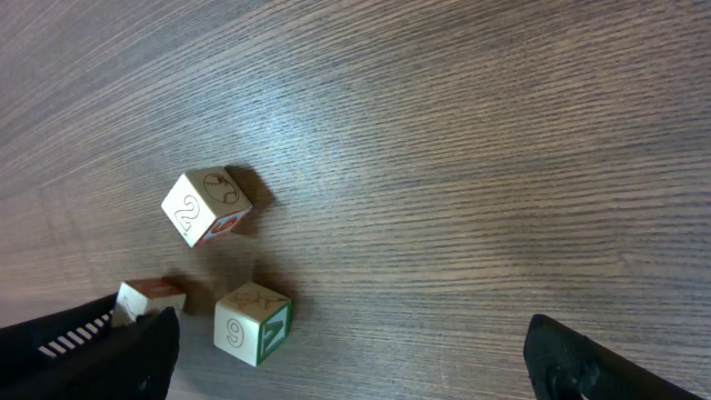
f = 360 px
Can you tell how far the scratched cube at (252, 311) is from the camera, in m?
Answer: 0.191
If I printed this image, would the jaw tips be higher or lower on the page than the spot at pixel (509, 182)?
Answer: Lower.
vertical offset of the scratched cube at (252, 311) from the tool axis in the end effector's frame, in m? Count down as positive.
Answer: 0.063
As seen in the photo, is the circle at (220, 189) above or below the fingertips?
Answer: Above.
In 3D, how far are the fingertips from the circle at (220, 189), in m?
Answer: 0.128
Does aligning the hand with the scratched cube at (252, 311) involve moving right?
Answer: No.
